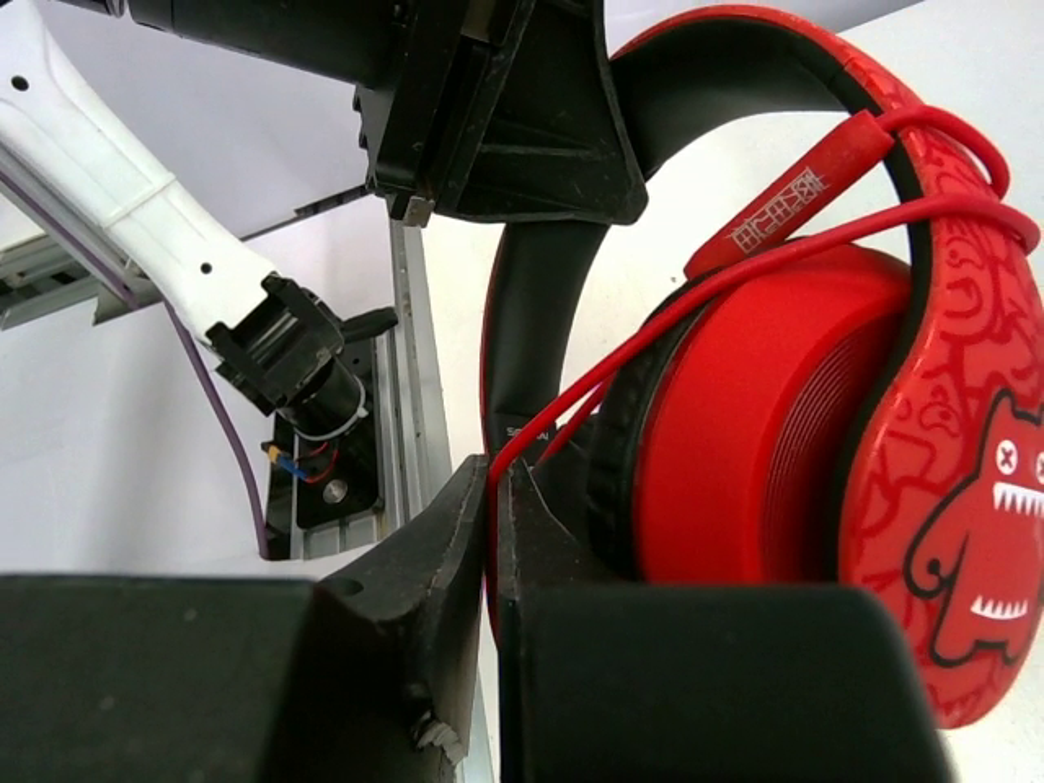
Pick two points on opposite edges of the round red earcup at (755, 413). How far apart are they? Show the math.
Actual size ≈ 3.2 cm
Edge pixels: (658, 387), (844, 437)
Size in the image = √((844 - 658)² + (437 - 387)²) = 193 px
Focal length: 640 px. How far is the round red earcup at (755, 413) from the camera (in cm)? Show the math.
Distance = focal length · actual size / size in the image = 640 · 3.2 / 193 = 10.6 cm
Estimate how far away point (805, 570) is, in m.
0.106
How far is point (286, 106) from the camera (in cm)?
63.4
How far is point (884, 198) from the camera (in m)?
0.509
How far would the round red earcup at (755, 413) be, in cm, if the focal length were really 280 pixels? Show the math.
Distance = focal length · actual size / size in the image = 280 · 3.2 / 193 = 4.6 cm
